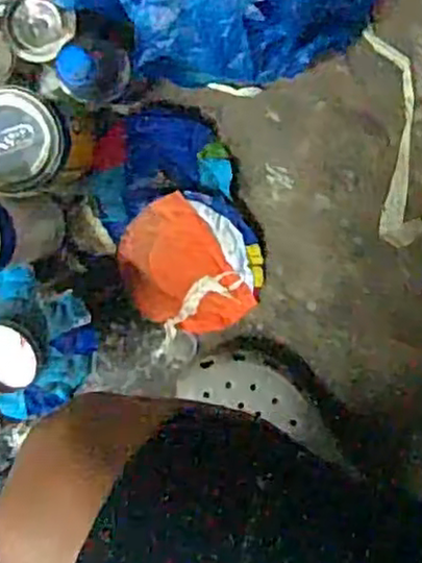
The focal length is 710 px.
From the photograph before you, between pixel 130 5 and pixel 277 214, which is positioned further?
pixel 277 214

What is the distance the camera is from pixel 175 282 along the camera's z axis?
2.745 feet

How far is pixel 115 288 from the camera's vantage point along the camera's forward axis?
0.856m

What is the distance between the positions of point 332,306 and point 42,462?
0.469 m

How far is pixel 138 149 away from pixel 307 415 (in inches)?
14.24

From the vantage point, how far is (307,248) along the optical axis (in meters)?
0.824

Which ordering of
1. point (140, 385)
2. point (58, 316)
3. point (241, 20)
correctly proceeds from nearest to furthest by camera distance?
1. point (241, 20)
2. point (58, 316)
3. point (140, 385)

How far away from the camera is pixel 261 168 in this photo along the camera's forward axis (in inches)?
32.32

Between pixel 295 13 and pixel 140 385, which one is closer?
pixel 295 13

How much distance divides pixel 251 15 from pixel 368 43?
19.5 centimetres

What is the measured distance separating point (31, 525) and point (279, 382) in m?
0.433

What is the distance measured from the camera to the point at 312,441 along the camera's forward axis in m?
0.807

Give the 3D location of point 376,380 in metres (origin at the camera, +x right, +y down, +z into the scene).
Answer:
(0.193, 0.113, 0.820)

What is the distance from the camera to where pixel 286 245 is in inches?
32.51

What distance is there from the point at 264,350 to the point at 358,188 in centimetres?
21.7

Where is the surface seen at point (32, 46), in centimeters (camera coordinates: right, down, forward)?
(-17.5, -23.2, 70.1)

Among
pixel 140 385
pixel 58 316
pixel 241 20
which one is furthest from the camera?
pixel 140 385

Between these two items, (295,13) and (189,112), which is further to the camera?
(189,112)

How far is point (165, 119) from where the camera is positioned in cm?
81.6

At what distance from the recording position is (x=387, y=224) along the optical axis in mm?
803

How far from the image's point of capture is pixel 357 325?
2.702ft

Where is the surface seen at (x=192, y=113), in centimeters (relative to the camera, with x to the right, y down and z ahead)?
(-2.0, -19.4, 81.3)

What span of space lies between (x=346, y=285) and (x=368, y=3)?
310mm
